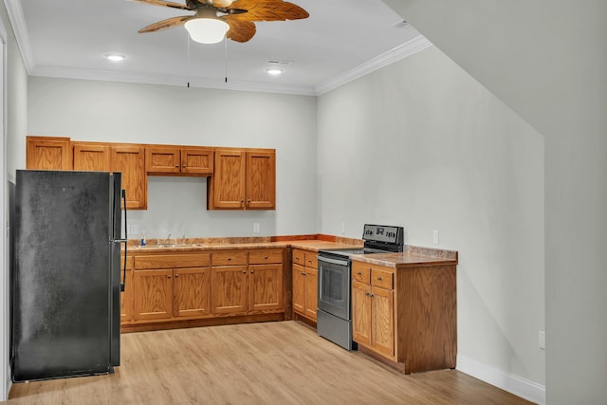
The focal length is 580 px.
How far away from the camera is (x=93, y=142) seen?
243 inches

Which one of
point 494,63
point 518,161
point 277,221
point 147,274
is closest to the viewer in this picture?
point 494,63

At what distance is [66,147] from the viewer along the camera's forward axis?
19.4 feet

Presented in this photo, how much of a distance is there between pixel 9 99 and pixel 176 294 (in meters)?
2.70

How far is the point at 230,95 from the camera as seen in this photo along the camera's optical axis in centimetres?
694

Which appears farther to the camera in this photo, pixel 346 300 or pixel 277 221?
pixel 277 221

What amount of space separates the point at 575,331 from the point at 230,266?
5415mm

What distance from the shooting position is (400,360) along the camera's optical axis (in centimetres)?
448

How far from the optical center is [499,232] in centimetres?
421

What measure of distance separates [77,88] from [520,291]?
492 cm

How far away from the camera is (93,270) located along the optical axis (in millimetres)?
4523

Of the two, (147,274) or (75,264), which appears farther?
(147,274)

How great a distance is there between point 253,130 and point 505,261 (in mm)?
3776

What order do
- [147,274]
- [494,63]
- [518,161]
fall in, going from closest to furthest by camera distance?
[494,63] < [518,161] < [147,274]

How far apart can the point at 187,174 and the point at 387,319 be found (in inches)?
120

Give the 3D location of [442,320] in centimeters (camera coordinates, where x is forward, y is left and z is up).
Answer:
(462, -111, -94)

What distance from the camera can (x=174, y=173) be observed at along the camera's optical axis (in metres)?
6.46

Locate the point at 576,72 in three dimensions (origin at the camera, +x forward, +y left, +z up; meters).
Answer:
(1.11, -0.52, 0.25)

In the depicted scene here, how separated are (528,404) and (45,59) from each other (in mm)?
5321

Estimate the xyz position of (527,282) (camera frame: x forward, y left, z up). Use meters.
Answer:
(3.95, -1.53, -0.55)

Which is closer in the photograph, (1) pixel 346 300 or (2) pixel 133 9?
(2) pixel 133 9

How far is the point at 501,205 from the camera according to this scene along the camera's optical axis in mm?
4195

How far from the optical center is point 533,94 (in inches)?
47.5
